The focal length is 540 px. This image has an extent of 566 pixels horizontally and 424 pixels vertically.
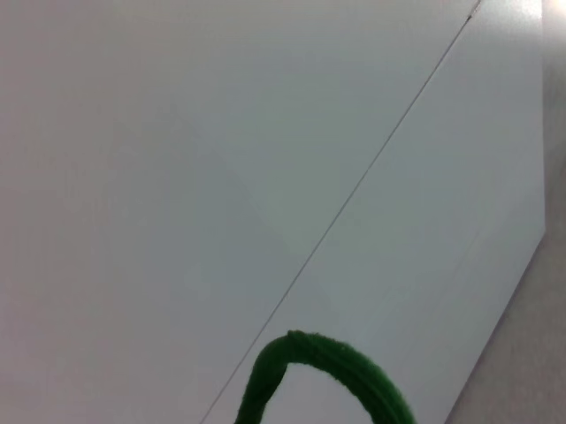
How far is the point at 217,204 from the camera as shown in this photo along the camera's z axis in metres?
0.418

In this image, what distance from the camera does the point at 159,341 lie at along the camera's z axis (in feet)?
1.368

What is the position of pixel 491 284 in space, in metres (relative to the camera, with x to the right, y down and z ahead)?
(0.386, 0.128, 0.979)

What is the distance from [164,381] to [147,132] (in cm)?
20.3

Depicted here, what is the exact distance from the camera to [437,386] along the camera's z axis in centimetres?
91.2

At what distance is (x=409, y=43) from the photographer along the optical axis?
54.9 cm

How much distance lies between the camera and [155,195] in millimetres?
374

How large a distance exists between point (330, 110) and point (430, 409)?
25.24 inches

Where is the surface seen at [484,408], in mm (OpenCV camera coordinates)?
(413, 389, 1087)

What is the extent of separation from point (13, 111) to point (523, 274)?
1.111 m

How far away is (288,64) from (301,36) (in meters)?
0.024

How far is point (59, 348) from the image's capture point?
354 millimetres

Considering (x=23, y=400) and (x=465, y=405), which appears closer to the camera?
(x=23, y=400)

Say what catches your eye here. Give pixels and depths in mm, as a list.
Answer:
- pale panel (176, 176): 382 mm

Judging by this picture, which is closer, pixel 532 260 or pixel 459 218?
pixel 459 218

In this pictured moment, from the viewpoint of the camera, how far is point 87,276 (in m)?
0.354

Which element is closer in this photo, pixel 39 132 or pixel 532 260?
pixel 39 132

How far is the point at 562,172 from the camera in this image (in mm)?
1234
